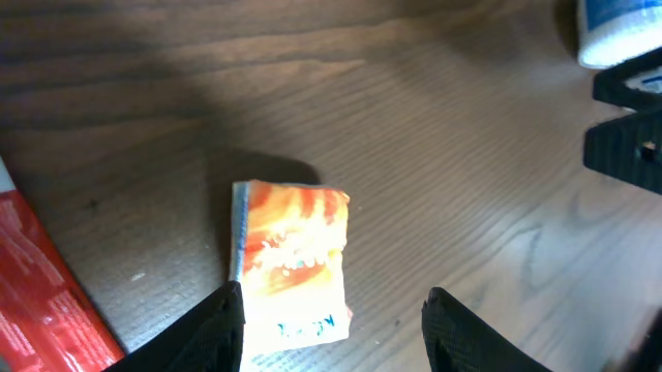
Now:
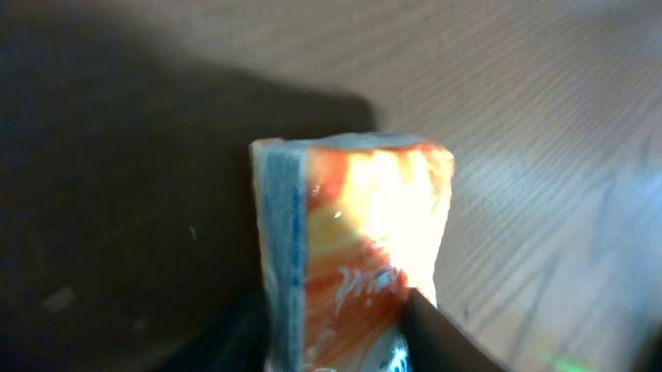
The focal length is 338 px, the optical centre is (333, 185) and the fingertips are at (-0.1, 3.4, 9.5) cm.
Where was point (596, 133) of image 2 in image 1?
[515, 193]
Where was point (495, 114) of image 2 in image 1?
[417, 179]
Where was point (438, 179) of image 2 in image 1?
[333, 206]
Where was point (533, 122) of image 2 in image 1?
[452, 184]
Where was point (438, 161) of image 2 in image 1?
[334, 197]
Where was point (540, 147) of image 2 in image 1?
[460, 202]
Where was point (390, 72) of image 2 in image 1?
[333, 155]
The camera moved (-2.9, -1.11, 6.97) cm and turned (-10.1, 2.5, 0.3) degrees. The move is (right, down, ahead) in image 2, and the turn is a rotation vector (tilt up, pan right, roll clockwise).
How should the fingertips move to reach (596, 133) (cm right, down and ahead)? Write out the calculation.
Match in image 1: (515, 193)
Lens distortion: small
With the camera's turn undone = (515, 193) rotated by (10.1, -2.5, -0.3) degrees = (498, 133)
Parallax in x = 498 - 596 = -98 px
Pixels from centre = 498 - 333 = 165 px
Depth = (focal length × move right - pixels from centre × move ahead) / parallax = (338 × (-2.9) - 165 × 6.97) / (-98) = (-980.2 - 1150.05) / (-98) = -2130.25 / (-98) = 21.7 cm
Right of the camera ≈ 17.1 cm
Down from the camera ≈ -3.4 cm
From the fingertips = (right, down, depth) - fingertips = (17.1, -3.4, 21.7) - (-0.1, 3.4, 9.5) = (17.2, -6.8, 12.2) cm
Between the fingers? no
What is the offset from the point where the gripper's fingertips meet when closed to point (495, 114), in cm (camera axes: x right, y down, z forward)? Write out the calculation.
Match in image 1: (417, 179)
Lens distortion: small
With the camera's turn undone = (417, 179) rotated by (10.1, -2.5, -0.3) degrees = (403, 119)
Parallax in x = 403 - 495 = -92 px
Pixels from centre = 403 - 333 = 70 px
Depth = (focal length × move right - pixels from centre × move ahead) / parallax = (338 × (-2.9) - 70 × 6.97) / (-92) = (-980.2 - 487.9) / (-92) = -1468.1 / (-92) = 16.0 cm
Right of the camera = (x - centre x) × depth / focal length = (495 - 333) × 16.0 / 338 = 7.7 cm
Down from the camera = (y - centre y) × depth / focal length = (114 - 185) × 16.0 / 338 = -3.4 cm
From the fingertips = (right, down, depth) - fingertips = (7.7, -3.4, 16.0) - (-0.1, 3.4, 9.5) = (7.8, -6.8, 6.5) cm
Between the fingers? no
